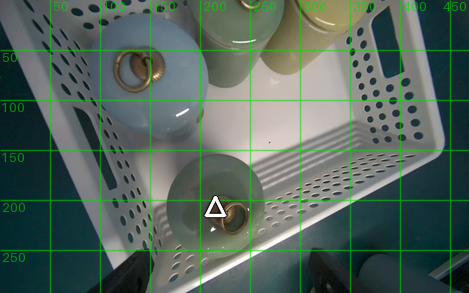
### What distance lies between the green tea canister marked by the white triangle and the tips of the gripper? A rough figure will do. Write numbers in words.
three centimetres

